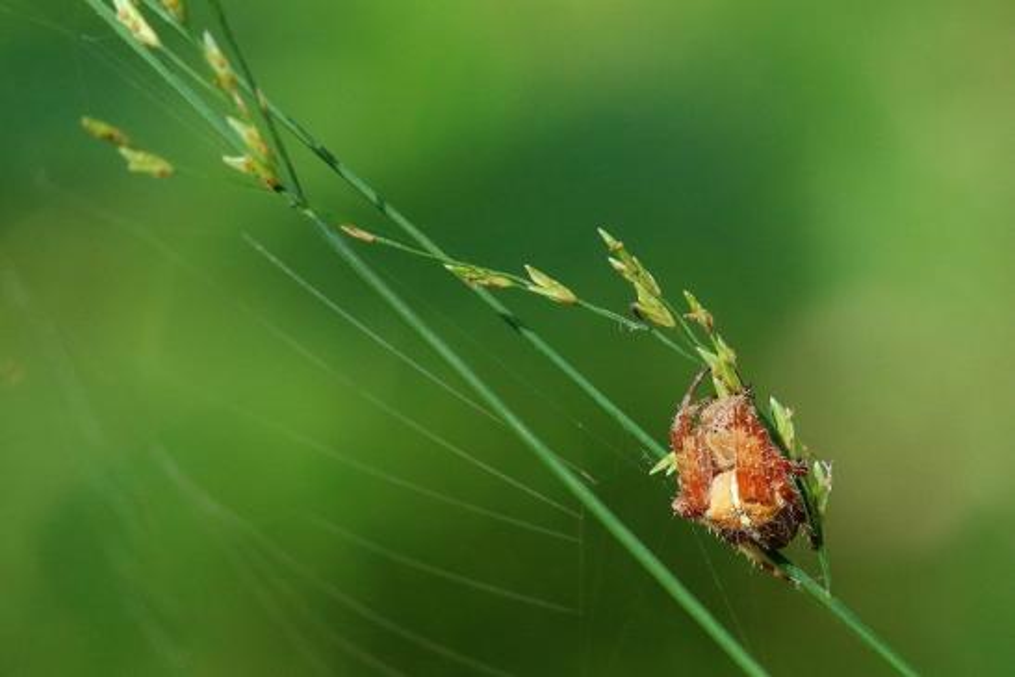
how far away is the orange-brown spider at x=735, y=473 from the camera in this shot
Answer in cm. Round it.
15
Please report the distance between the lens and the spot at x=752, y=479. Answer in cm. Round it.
15
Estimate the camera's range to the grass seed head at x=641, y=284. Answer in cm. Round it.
14
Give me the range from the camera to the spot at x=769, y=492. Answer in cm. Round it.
15
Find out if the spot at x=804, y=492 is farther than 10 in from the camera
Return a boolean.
False
